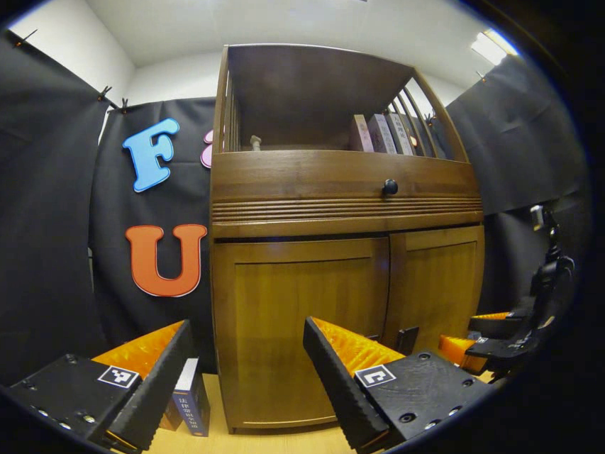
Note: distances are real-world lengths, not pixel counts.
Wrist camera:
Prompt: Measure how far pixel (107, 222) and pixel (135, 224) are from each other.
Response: 114 mm

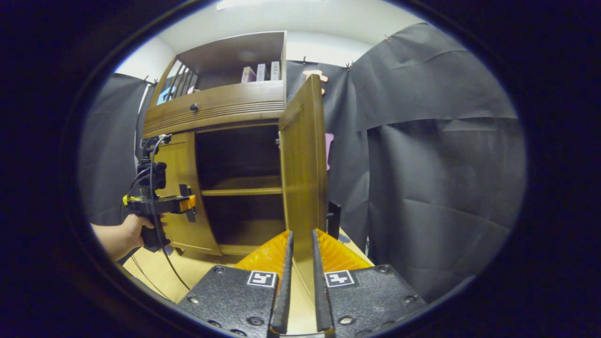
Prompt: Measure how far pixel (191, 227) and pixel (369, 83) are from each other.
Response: 1277 mm

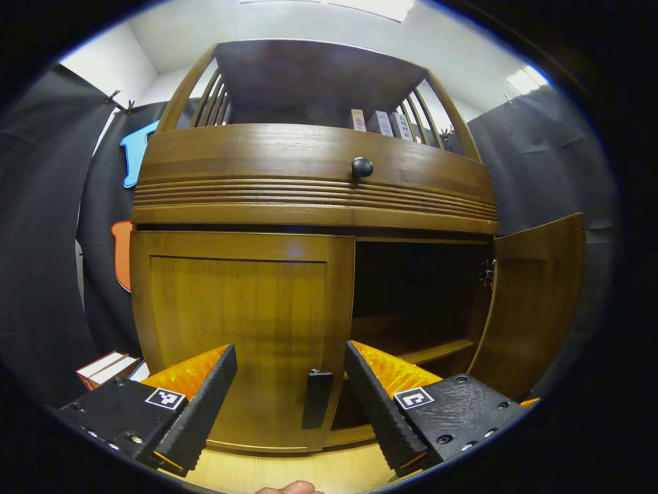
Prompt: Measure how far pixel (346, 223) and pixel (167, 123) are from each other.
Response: 302 mm

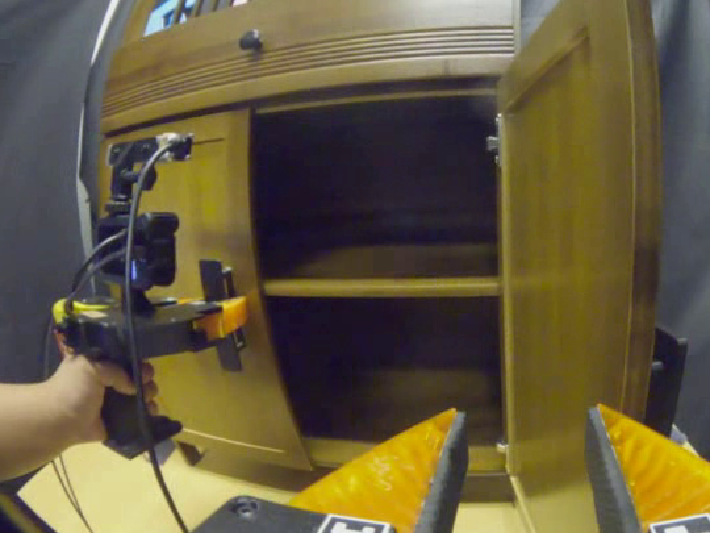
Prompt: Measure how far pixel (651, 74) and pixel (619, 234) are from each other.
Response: 57 mm

